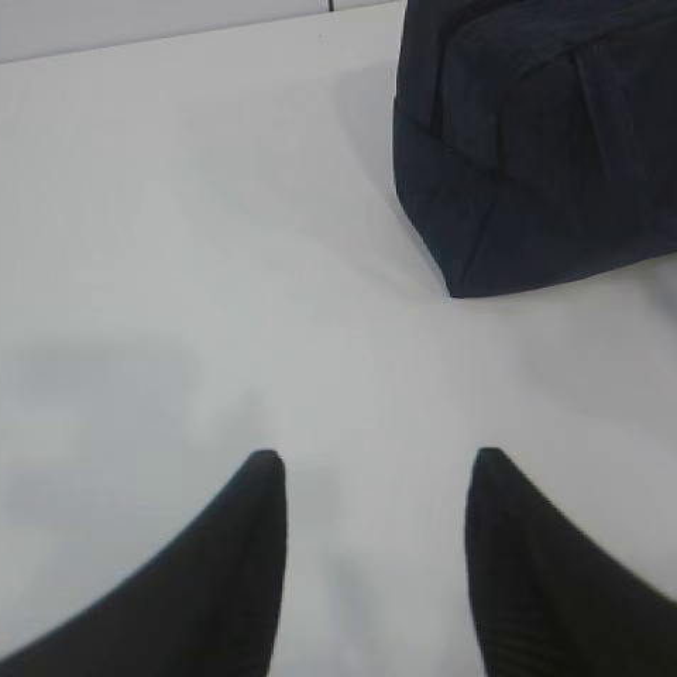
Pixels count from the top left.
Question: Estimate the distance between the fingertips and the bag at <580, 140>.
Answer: roughly 26 centimetres

